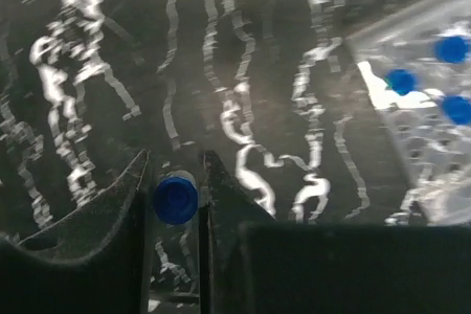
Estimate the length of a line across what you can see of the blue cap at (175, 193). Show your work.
True size ≈ 1.4 cm
Edge pixels: (175, 176), (175, 224)
Size in pixels = 224 - 176 = 48 px
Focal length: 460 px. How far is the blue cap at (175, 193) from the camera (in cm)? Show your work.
Depth = focal length × true size / size in pixels = 460 × 1.4 / 48 = 13.4 cm
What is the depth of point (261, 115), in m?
0.320
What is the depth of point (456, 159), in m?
0.304
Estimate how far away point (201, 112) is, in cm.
32.7
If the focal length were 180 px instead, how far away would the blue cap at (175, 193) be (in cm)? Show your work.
Depth = focal length × true size / size in pixels = 180 × 1.4 / 48 = 5.2 cm
